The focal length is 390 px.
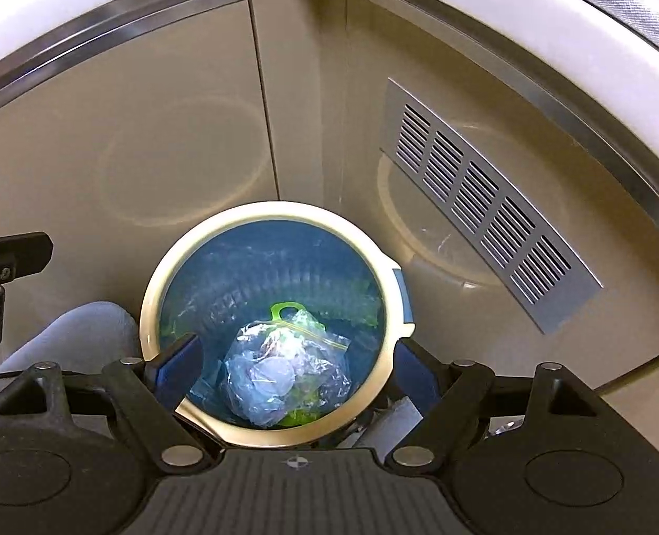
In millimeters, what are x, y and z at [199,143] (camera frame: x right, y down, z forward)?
(-130, -125, 368)

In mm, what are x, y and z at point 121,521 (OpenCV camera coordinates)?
(-27, 34, 39)

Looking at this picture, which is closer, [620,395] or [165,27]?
[620,395]

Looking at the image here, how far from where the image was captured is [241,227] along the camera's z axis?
45.7 cm

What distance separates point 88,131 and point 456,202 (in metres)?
0.316

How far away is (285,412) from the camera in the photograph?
0.572 metres

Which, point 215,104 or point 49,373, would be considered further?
point 215,104

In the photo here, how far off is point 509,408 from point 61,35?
1.080 feet

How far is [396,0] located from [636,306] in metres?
0.253

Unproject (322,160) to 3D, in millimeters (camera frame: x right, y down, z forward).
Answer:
(-8, -139, 502)

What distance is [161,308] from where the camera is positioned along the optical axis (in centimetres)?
42.0

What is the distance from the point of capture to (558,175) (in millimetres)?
197

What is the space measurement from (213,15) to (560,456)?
0.349 meters

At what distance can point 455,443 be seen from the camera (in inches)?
2.55

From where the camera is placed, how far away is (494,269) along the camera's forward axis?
300 mm

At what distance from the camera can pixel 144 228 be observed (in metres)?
0.408

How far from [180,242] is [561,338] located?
399 millimetres

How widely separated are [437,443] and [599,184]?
0.594 feet

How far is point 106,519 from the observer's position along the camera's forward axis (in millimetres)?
39

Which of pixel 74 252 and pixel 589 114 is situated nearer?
pixel 589 114

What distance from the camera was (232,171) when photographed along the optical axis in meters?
0.428

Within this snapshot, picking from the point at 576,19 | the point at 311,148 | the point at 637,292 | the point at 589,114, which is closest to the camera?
the point at 576,19

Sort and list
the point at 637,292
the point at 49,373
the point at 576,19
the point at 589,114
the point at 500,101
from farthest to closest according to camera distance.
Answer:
the point at 500,101, the point at 637,292, the point at 589,114, the point at 576,19, the point at 49,373
